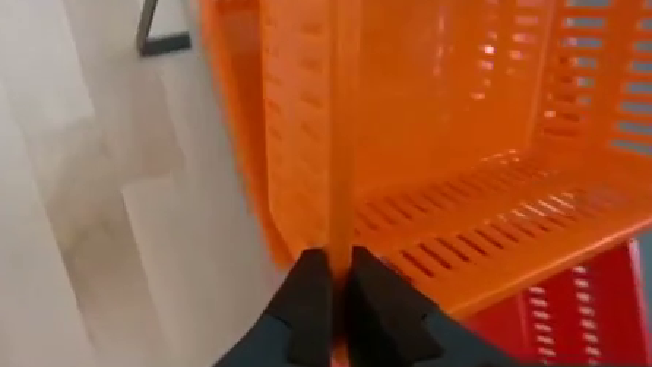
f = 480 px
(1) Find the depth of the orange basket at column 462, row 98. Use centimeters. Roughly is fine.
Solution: Maybe 19 centimetres.
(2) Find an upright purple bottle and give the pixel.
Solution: I can't tell, because I don't see any upright purple bottle.
